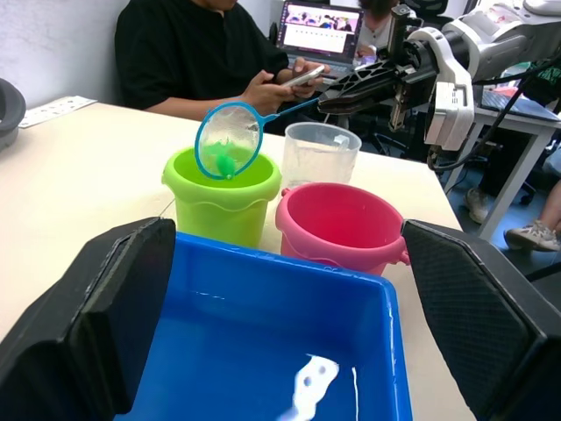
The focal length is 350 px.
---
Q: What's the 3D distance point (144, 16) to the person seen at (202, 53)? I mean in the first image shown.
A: 0.156 meters
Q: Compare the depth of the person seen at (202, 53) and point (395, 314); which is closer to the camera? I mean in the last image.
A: Point (395, 314)
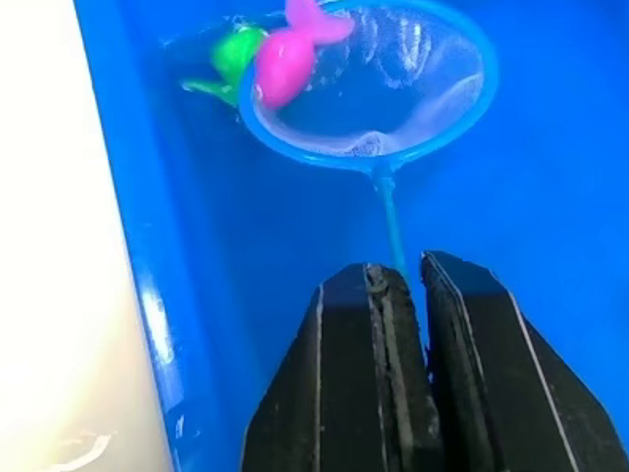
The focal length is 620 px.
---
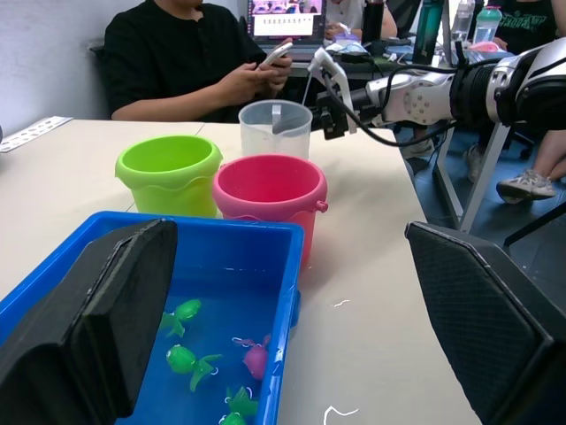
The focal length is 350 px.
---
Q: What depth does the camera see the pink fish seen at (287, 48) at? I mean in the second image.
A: 0.185 meters
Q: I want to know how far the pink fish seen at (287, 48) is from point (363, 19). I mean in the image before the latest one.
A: 0.025 meters
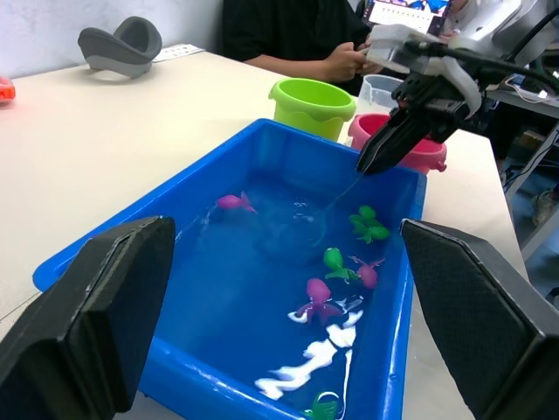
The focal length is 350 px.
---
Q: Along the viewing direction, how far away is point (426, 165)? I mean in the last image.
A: 0.318 meters
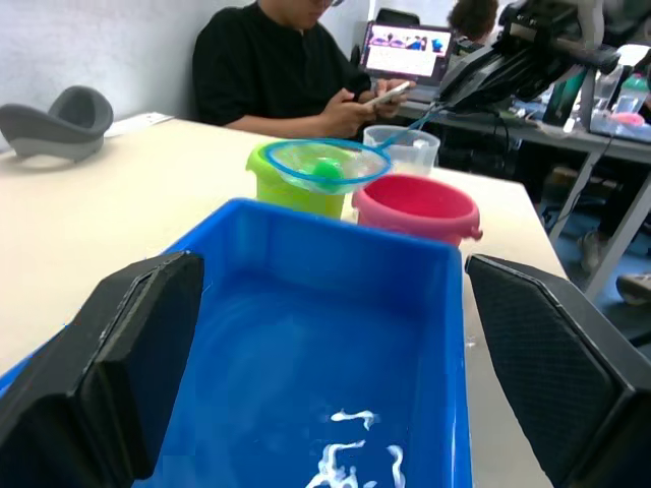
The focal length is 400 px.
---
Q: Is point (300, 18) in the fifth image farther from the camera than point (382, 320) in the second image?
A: Yes
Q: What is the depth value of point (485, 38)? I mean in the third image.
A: 1.251 meters
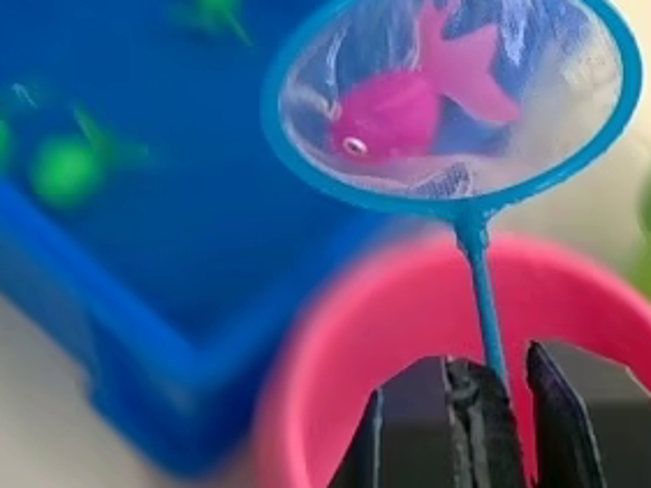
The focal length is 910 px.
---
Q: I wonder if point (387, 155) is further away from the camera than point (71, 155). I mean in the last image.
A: No
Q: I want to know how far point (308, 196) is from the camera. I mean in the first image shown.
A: 0.331 meters
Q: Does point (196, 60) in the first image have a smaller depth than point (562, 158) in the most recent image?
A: No
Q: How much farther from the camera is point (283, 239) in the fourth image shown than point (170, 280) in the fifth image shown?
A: 0.245 meters
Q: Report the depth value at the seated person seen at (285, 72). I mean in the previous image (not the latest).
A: 0.994 meters
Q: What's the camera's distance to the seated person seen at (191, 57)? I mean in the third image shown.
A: 0.962 meters
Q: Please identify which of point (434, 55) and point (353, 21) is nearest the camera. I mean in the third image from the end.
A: Point (434, 55)
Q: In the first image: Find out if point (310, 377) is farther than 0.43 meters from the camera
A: No
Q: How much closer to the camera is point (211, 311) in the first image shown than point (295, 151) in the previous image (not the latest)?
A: 0.084 meters
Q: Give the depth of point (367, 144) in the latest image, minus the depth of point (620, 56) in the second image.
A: -0.038 meters
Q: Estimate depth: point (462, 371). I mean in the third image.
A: 0.075 meters
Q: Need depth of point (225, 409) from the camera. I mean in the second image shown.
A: 0.112 meters
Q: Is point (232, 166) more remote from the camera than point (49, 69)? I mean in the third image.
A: No
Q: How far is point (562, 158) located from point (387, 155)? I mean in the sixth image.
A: 0.034 meters
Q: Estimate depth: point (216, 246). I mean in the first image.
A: 0.258 meters
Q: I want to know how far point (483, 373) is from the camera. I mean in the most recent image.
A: 0.082 meters
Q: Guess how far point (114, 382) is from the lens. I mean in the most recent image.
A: 0.260 meters
